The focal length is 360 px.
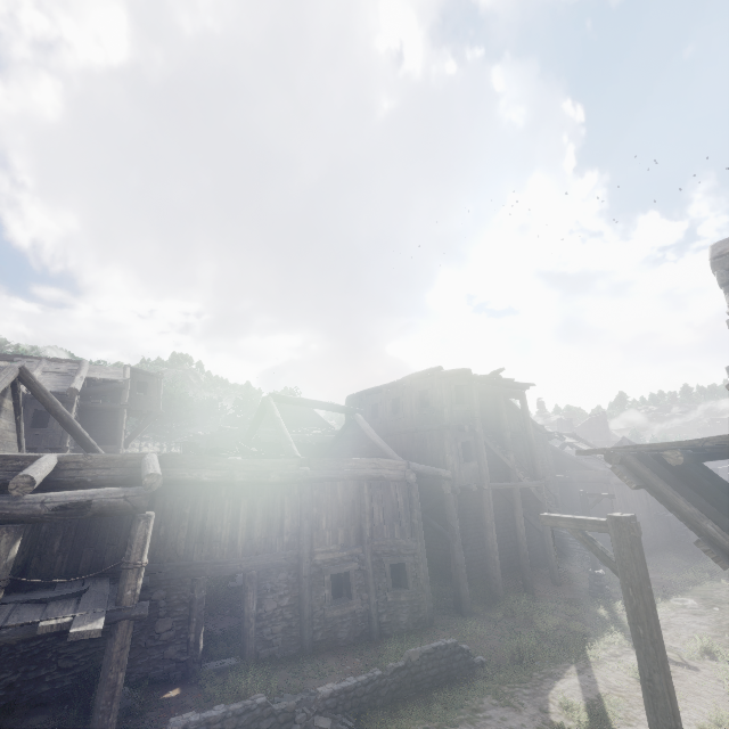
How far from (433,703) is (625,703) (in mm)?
4762

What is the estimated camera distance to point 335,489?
13172 millimetres

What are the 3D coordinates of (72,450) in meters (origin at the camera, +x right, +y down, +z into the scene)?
(-17.57, 5.17, 21.92)

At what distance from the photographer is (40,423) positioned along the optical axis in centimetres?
2316

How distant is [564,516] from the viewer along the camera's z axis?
6.26 metres

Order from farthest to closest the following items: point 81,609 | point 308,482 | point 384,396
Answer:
point 384,396 → point 308,482 → point 81,609

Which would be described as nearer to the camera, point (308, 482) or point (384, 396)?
point (308, 482)

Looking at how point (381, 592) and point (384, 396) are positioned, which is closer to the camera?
point (381, 592)

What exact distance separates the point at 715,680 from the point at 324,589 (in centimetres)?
1122

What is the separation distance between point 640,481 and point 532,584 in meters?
14.1

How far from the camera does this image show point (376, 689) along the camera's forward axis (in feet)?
28.7

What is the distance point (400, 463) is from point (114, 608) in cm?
999

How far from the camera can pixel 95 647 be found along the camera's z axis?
881 cm

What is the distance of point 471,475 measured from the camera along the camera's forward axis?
57.7 feet

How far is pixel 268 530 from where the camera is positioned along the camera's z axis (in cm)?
1159

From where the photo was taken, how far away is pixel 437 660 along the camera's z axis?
9953mm

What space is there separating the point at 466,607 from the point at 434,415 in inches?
318

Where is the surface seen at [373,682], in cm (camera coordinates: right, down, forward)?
(20, 762, 873)

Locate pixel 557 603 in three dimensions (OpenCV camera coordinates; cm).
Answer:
(867, 1071, 1636)

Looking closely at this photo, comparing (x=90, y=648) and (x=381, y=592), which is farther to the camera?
(x=381, y=592)

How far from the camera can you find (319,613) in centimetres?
1167

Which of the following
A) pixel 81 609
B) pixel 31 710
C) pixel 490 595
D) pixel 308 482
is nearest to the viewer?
pixel 81 609

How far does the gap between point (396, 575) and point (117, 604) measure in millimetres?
10352
